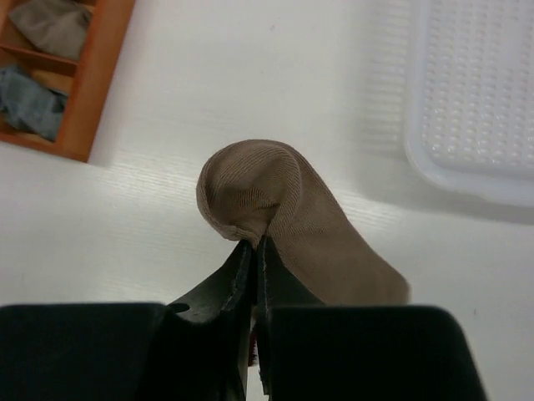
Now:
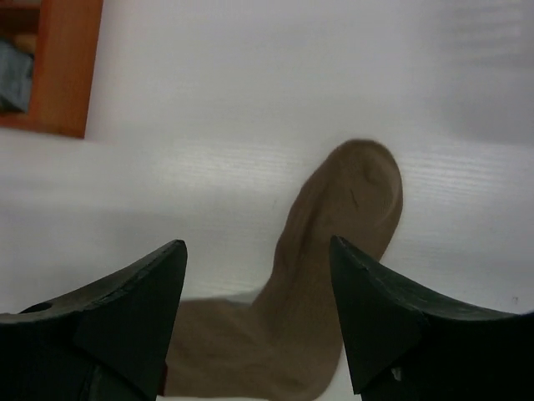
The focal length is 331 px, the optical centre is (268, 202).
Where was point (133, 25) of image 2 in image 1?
[142, 84]
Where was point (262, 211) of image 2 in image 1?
hidden
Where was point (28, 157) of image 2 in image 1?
[31, 170]
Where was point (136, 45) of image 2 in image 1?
[143, 99]
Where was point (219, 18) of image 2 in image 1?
[211, 94]
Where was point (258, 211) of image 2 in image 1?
hidden
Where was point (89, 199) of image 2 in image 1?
[86, 211]
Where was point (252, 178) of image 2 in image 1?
hidden
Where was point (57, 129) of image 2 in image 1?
[71, 154]
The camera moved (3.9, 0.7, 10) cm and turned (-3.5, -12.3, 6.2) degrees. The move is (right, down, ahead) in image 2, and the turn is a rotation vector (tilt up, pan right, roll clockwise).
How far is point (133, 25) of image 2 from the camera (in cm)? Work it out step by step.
Same point in image 1: (142, 84)
Lens distortion: small
Without the rotation = (142, 84) rotated by (3.5, 12.3, -6.2) degrees = (204, 79)
Parallax in x = 204 - 133 = 71 px
Pixels from centre = 204 - 268 = -64 px
Depth = (focal length * move right - pixels from centre * move ahead) / parallax = (331 * 3.9 - (-64) * 10) / 71 = (1290.9 - (-640)) / 71 = 1930.9 / 71 = 27.2 cm
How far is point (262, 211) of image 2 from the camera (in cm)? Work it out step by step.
Same point in image 1: hidden, so can't triangulate
Estimated depth ~ 24.4 cm
